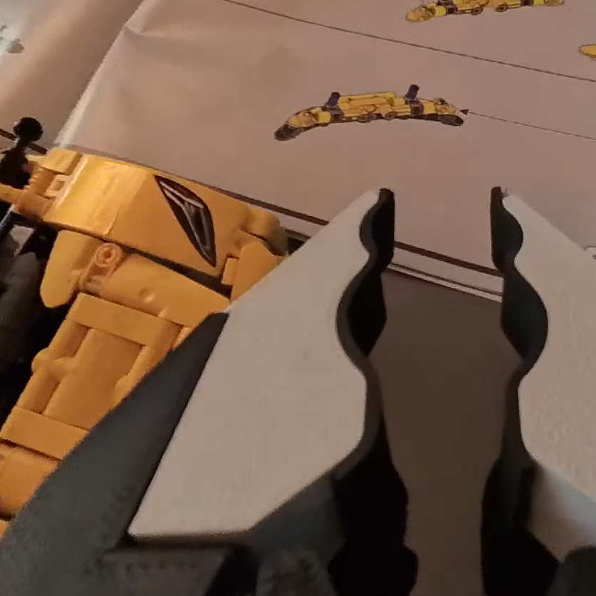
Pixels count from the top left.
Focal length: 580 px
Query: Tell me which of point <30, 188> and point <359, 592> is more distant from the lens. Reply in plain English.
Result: The farther one is point <30, 188>.
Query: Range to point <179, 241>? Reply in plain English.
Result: Roughly 0.180 metres.
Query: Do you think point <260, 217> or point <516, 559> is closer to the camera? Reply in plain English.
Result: Point <516, 559>, by the look of it.
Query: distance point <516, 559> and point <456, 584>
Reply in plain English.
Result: Somewhere around 0.018 metres.
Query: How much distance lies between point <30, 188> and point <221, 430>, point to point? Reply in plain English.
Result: About 0.148 metres, straight-line.
